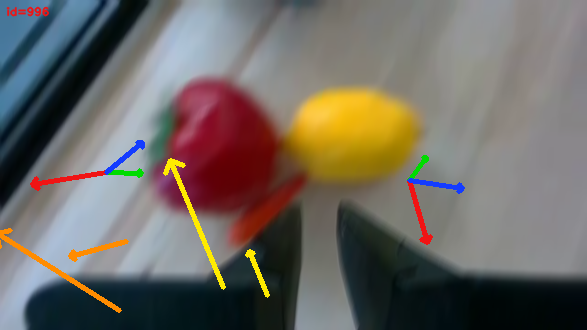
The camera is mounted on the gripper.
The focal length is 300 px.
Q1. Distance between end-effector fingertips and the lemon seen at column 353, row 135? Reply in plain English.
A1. The lemon seen at column 353, row 135 is 4.6 cm away.

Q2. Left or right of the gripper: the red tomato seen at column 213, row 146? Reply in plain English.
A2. I'm going with left.

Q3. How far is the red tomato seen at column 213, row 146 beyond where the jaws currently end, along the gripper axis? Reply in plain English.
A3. The red tomato seen at column 213, row 146 is 2.3 cm ahead.

